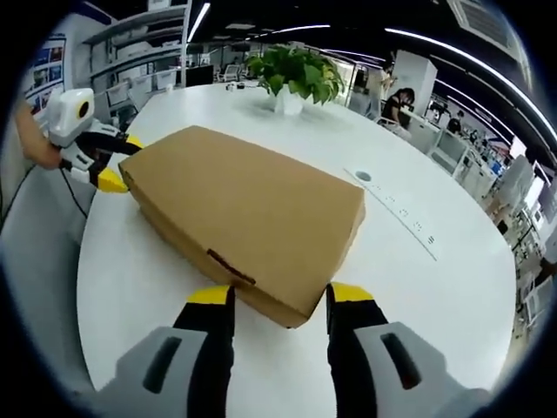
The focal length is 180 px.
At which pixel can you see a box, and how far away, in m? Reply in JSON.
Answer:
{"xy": [248, 209], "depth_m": 0.147}

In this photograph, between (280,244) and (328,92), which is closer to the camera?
(280,244)

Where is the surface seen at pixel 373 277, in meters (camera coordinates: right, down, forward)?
(0.128, 0.098, 0.213)

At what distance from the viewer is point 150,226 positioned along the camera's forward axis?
228mm

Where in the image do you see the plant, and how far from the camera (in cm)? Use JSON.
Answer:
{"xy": [293, 74], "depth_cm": 50.9}

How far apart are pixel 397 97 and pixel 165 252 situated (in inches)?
115.39

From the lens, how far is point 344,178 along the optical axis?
37.3 centimetres

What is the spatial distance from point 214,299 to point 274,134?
48.6 centimetres

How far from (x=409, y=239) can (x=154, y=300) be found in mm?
398

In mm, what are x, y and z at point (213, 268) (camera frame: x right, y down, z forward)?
(-50, 48, 127)

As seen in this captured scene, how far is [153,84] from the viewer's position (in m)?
1.46

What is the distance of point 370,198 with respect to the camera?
0.33 meters

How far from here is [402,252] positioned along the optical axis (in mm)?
246

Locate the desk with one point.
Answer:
[452, 287]

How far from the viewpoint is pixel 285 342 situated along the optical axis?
0.15 meters

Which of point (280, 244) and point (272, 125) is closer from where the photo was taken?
point (280, 244)

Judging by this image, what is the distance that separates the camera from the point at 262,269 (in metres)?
0.11

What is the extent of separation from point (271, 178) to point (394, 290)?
0.725ft

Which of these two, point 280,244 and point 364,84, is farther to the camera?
point 364,84

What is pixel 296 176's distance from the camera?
0.611 feet
